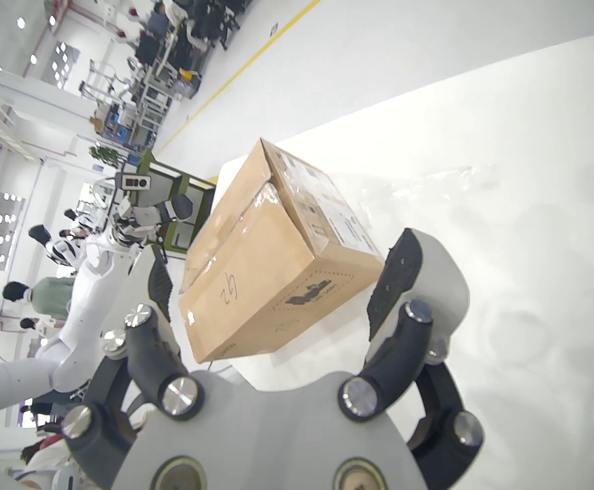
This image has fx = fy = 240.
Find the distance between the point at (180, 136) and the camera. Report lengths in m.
4.081 meters
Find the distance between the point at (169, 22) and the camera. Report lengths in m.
3.579 meters
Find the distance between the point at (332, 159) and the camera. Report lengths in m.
0.470 meters
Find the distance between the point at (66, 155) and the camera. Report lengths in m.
5.127 meters
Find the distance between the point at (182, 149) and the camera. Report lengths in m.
3.840 meters
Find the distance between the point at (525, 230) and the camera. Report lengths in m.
0.252 meters
